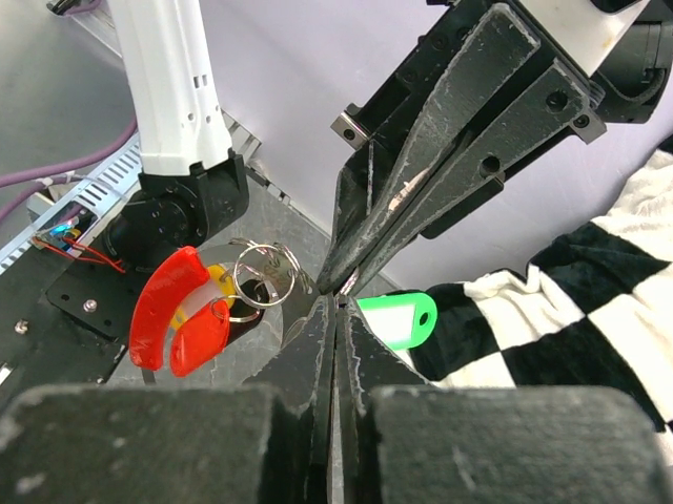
Give me the range from the camera to the point at (568,265).
63.0 cm
Give me the range from the camera to the point at (65,93).
50.9 cm
Give me the range from the camera to the point at (64,269).
40.0 cm
Give me the range from the camera to the point at (265,76).
65.1 cm
Give me the range from the camera to the point at (486,368).
59.9 cm
Give me the range from the camera to the point at (436,466).
3.0 cm
Taking depth into account, what's the distance between the point at (65,93) and the point at (64,269)?
23.0 cm
